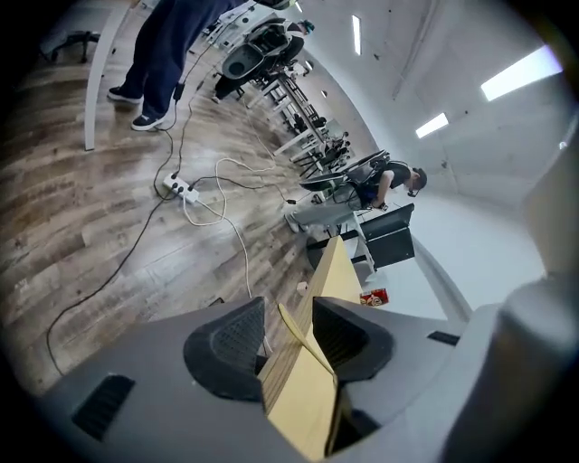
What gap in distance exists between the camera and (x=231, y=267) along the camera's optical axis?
0.841 m

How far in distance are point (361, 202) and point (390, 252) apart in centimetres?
63.8

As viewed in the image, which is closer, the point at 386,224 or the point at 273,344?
the point at 273,344

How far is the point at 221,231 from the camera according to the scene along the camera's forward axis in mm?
870

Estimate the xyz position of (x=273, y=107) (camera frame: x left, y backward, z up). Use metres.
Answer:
(0.489, -3.296, 3.682)

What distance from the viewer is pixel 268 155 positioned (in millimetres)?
1841

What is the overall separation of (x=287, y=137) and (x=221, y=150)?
8.298 feet

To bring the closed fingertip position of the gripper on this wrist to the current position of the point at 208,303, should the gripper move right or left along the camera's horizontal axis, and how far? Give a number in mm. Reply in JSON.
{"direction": "left", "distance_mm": 454}

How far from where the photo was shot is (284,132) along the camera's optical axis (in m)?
3.040

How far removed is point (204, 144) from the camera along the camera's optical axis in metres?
0.947

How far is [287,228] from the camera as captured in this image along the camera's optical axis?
1596 millimetres

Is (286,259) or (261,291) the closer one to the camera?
(261,291)

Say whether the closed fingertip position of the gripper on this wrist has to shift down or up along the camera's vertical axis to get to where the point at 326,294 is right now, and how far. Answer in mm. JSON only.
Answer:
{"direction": "down", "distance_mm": 49}

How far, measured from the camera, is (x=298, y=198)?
219.5 cm

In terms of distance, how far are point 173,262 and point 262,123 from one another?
263.1cm

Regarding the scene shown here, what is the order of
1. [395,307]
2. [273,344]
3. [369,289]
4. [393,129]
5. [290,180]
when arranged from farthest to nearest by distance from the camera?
1. [393,129]
2. [290,180]
3. [369,289]
4. [395,307]
5. [273,344]

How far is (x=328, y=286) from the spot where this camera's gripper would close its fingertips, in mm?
130

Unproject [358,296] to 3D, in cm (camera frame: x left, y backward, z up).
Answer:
(-22.1, -38.7, -21.6)

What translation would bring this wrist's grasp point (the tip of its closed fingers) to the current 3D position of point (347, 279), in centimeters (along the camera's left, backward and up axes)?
(-14.7, -22.7, -8.3)

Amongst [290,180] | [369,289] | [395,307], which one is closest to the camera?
[395,307]

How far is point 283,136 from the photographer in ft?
9.289

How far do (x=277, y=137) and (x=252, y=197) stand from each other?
77.59 inches

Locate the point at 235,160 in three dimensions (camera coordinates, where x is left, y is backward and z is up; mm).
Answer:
(537, -1221, 681)

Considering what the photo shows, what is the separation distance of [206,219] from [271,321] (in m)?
0.887

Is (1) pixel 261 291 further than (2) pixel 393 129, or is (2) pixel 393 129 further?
(2) pixel 393 129

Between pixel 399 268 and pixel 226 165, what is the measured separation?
2.299 metres

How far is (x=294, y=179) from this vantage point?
7.716 ft
